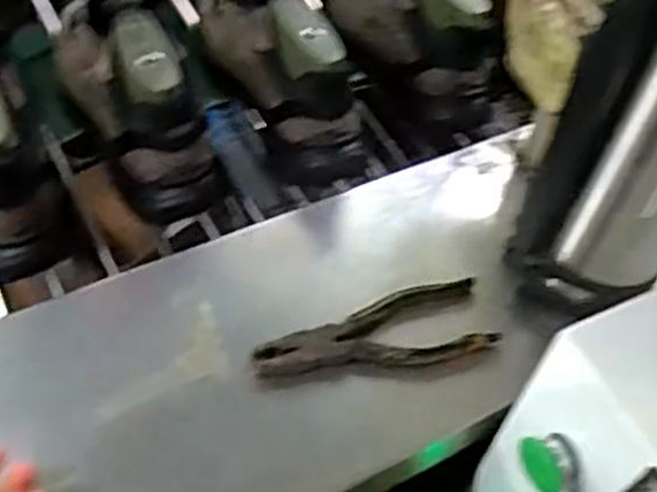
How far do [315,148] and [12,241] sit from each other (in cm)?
27.4

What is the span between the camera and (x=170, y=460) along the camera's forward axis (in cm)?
56.9

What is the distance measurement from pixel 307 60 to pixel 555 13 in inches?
8.61

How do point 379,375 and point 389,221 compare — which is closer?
point 379,375

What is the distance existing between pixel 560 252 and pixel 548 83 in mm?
137

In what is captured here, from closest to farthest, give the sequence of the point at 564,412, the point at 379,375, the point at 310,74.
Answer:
the point at 564,412, the point at 379,375, the point at 310,74

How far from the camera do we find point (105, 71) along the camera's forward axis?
71.7cm

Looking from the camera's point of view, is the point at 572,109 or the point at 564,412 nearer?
the point at 564,412

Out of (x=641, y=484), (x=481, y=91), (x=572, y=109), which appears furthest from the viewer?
(x=481, y=91)

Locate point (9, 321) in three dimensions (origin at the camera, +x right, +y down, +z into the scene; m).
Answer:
(-0.251, 0.060, 0.654)

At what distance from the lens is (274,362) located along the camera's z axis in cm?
61.5

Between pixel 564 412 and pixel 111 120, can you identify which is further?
pixel 111 120

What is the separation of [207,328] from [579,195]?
0.993ft

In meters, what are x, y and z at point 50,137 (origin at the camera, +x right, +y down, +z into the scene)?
(-0.418, -0.163, 1.242)

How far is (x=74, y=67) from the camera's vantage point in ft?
2.603

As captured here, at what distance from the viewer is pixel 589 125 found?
22.01 inches

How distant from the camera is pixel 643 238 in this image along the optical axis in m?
0.627

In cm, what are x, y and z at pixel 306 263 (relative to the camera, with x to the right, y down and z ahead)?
(-1.8, 1.5, 68.8)

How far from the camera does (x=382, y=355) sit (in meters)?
0.629

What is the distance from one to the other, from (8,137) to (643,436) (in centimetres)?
49.4

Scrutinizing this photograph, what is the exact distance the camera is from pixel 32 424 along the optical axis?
577 millimetres

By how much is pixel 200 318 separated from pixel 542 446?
277 millimetres

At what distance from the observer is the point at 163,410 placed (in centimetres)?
59.4
